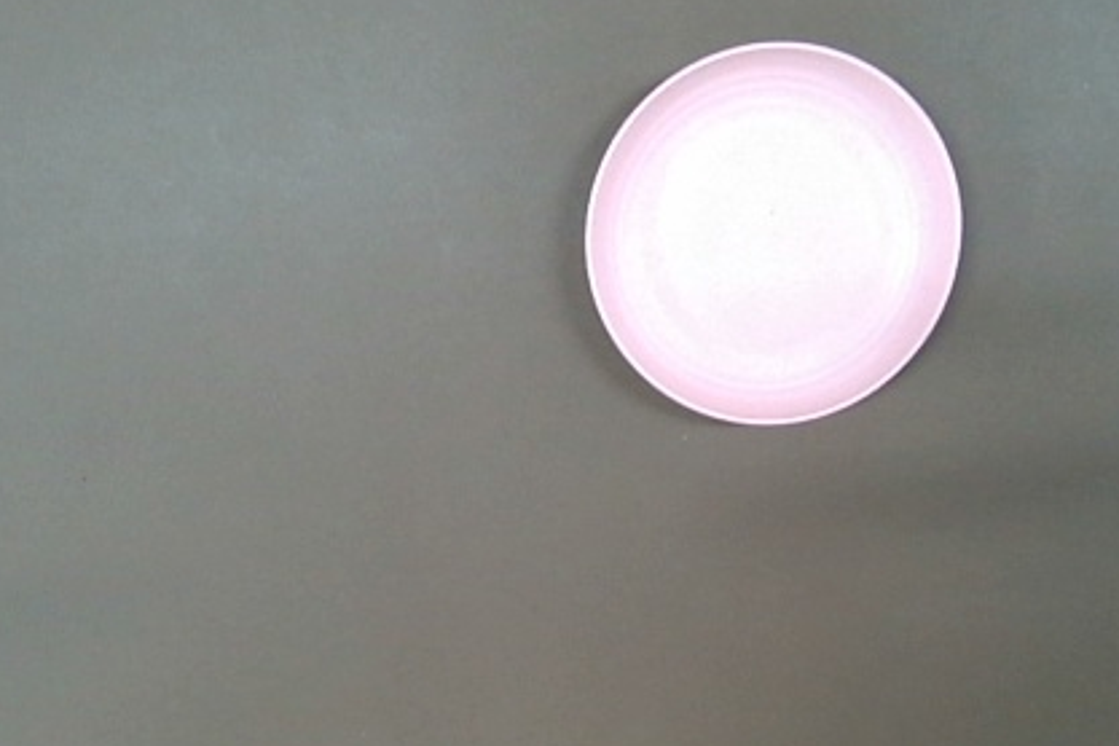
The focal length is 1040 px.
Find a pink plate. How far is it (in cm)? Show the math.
Position in the image: (774, 221)
Edges: (772, 44), (772, 422)
Size in pixels = 422 - 44 = 378 px
True size ≈ 19.7 cm
Depth = focal length × true size / size in pixels = 1040 × 19.7 / 378 = 54.2 cm
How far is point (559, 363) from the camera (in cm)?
60.1
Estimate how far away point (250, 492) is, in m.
0.63
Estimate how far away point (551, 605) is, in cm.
64.1
